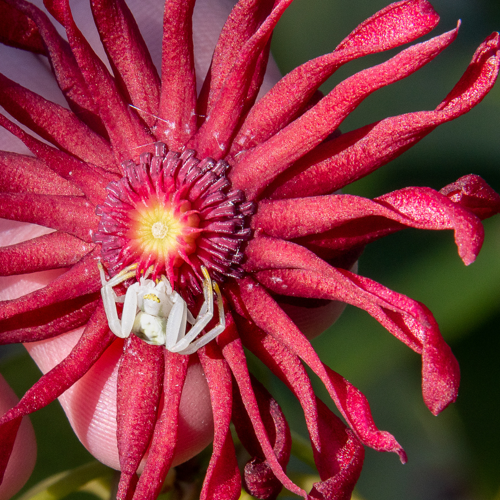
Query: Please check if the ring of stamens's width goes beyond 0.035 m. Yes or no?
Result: No.
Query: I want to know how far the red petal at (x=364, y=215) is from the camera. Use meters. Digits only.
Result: 0.075
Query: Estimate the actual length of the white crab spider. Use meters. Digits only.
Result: 0.012
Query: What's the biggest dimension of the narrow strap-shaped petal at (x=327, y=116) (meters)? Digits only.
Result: 0.026
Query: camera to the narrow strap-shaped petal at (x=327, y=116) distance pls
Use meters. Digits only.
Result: 0.074
